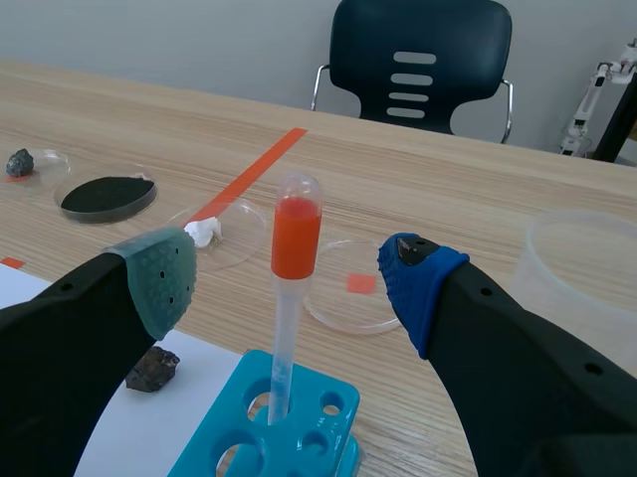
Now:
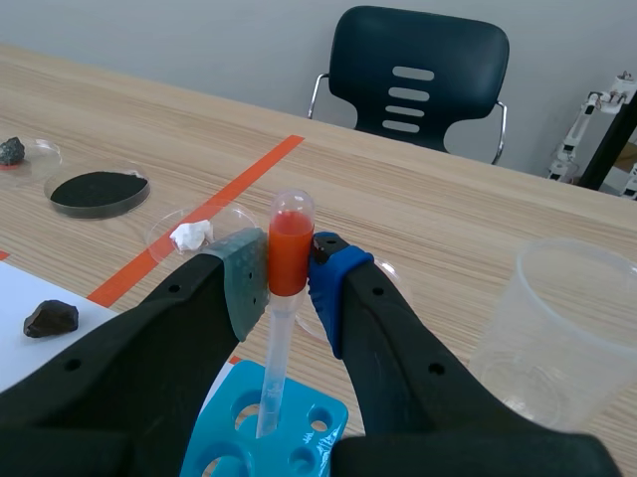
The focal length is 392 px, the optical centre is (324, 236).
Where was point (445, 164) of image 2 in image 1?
[453, 146]
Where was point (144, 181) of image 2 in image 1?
[151, 183]
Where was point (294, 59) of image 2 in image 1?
[293, 52]
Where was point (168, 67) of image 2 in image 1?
[170, 70]
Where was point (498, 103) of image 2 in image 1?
[503, 82]
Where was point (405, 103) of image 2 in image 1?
[409, 89]
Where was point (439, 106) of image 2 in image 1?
[443, 89]
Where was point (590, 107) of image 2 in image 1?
[600, 79]
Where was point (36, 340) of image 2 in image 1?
hidden
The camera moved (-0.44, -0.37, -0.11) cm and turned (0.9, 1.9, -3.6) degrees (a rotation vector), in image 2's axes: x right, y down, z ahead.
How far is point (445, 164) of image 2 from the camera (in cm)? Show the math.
In image 1: (453, 146)
Lens distortion: small
With the camera's turn undone = (453, 146) rotated by (-0.9, -1.9, 3.6) degrees = (443, 161)
Shift in y = 161 − 164 = -3 px, too small to triangulate
Depth ≈ 48.4 cm
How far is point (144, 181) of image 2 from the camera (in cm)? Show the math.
In image 1: (151, 183)
Lens distortion: small
With the camera's turn undone = (151, 183) rotated by (-0.9, -1.9, 3.6) degrees = (139, 177)
Shift in x = 139 − 144 = -5 px, too small to triangulate
Depth ≈ 38.8 cm
